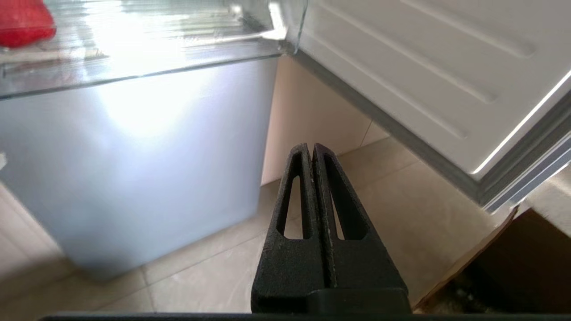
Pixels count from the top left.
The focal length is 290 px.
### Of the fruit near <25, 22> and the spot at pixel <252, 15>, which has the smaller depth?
The fruit near <25, 22> is closest.

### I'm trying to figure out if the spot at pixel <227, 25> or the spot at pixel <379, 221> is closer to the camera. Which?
The spot at pixel <227, 25>, I think.

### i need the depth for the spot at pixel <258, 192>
The camera is 112.6cm from the spot at pixel <258, 192>.

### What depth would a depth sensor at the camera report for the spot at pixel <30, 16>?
That's 39.3cm.

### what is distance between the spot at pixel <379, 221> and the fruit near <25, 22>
Just about 126.0cm.

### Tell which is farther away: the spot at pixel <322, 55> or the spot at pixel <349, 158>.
I think the spot at pixel <349, 158>.

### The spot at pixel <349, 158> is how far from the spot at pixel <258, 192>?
61.4cm or so.

